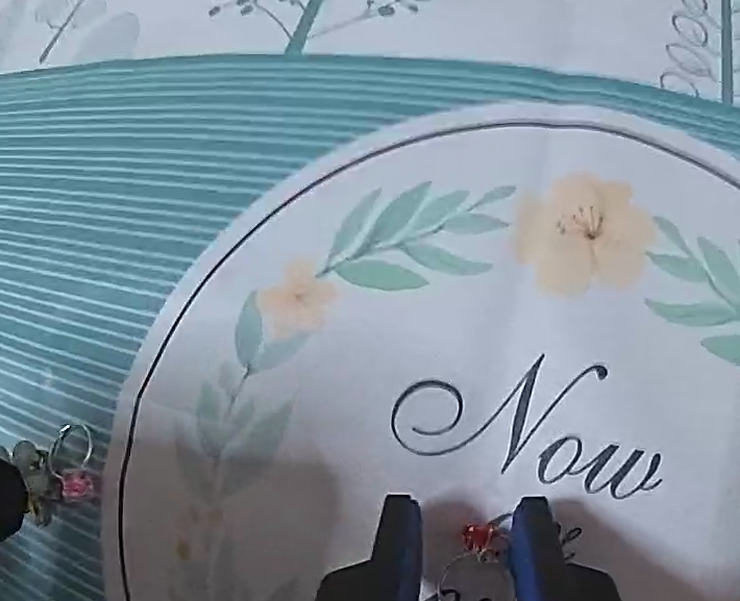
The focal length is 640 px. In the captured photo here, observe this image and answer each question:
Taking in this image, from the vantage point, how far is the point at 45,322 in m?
0.18

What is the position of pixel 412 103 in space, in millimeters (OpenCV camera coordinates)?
(10, -54, 168)

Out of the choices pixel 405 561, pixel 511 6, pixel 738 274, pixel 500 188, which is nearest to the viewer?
pixel 405 561

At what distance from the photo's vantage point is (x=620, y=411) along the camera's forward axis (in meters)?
0.12

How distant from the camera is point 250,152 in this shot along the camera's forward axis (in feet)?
0.58

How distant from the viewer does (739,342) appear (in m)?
0.12

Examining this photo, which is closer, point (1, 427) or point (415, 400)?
point (415, 400)

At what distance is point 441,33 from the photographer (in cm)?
17.6

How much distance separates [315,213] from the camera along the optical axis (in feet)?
0.54

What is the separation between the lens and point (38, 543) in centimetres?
15.3

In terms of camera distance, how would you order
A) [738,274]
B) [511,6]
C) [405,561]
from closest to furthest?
[405,561]
[738,274]
[511,6]

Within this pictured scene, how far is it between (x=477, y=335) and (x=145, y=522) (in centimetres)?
9.4

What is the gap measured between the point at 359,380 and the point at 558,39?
0.359ft

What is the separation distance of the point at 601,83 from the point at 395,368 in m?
0.09

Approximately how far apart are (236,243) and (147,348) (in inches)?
1.43

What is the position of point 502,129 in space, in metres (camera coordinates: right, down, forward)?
(0.033, -0.044, 0.158)

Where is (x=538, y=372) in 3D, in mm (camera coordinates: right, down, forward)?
(36, 15, 133)

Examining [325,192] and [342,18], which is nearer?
[325,192]

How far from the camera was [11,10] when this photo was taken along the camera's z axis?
26.6 cm

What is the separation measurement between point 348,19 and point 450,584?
0.16m

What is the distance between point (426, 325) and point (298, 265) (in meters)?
0.04

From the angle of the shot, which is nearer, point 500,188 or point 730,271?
point 730,271

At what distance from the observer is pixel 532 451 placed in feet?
0.42
